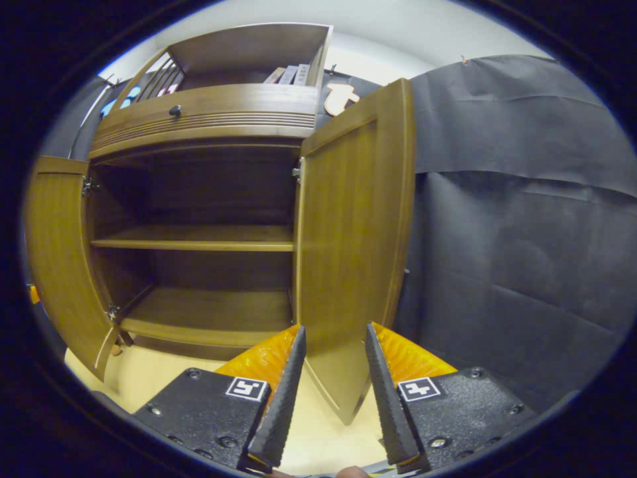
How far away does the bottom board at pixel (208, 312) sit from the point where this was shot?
56.7 centimeters
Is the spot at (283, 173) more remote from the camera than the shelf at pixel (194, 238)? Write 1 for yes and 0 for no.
1
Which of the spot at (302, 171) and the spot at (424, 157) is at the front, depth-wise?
the spot at (302, 171)
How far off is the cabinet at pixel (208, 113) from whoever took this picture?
29.4 centimeters
